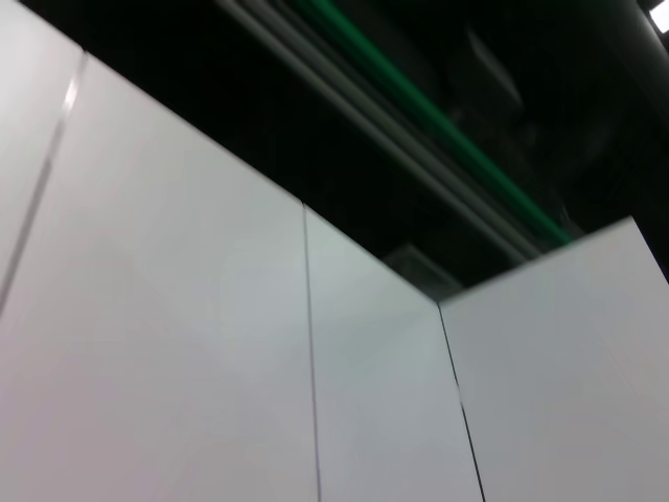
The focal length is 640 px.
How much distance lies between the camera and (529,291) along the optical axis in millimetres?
1307

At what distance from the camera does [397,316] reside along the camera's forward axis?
47.07 inches

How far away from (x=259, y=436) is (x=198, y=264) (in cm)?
22.5

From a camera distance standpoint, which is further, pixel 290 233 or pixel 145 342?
pixel 290 233

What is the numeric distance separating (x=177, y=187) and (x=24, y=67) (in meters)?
0.222

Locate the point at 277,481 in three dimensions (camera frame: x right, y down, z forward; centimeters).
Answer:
(-5.7, 25.7, 72.2)

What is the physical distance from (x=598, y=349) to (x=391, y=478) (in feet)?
1.606

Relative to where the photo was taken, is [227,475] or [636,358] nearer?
[227,475]

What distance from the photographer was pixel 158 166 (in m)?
0.833

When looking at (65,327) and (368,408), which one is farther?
(368,408)

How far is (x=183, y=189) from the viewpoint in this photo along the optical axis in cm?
85.1

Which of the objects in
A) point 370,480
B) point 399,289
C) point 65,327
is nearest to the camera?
point 65,327

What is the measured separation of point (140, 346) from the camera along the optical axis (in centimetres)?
66.4

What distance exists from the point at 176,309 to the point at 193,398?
10.7 centimetres

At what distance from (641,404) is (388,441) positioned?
17.37 inches

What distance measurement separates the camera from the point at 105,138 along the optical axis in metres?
0.778

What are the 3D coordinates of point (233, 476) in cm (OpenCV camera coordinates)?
(-9.9, 23.4, 67.4)

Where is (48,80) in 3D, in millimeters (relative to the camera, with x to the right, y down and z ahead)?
(-325, -203, 749)

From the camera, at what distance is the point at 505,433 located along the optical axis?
1.162 meters

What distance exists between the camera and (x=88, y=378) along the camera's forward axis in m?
0.598

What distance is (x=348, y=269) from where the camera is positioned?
1.127 m

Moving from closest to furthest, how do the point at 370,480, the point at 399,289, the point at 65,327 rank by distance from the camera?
the point at 65,327 < the point at 370,480 < the point at 399,289

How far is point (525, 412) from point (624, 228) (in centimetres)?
41.7
